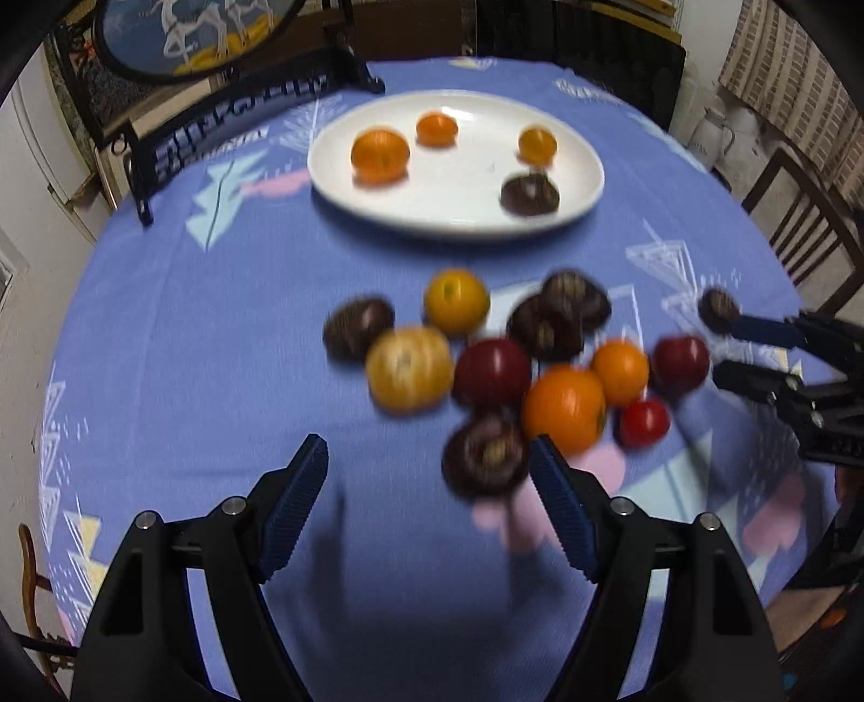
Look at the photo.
Query: Quick question, how long is the dark purple fruit near column 358, row 323? Roughly is fine.
Result: 4 cm.
Query: Based on this photo, what's the distance between the dark purple fruit near column 358, row 323 and the cherry tomato near column 643, row 423? Roughly is fine.
Result: 15 cm.
Query: Which is more close to camera, the white oval plate near column 448, row 193 or the cherry tomato near column 643, row 423?
Result: The cherry tomato.
